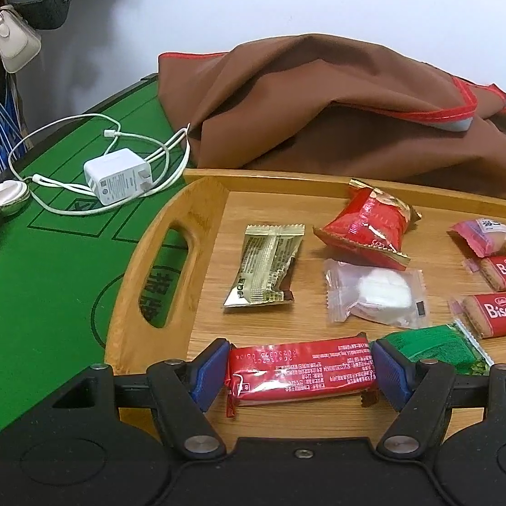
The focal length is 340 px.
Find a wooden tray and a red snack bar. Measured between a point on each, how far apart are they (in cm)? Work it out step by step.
Wooden tray: pixel (213, 211), depth ≈ 25.2 cm
Red snack bar: pixel (271, 374), depth ≈ 14.4 cm
Gap across the image ≈ 10.4 cm
Depth gap = 25.2 - 14.4 = 10.8 cm
Distance = √(gap across the image² + depth gap²) = √(10.4² + 10.8²) = 15.0 cm
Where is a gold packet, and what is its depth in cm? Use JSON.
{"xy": [271, 246], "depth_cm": 21.8}
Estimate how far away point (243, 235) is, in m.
0.244
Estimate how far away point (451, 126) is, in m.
0.263
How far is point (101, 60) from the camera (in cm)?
62.9
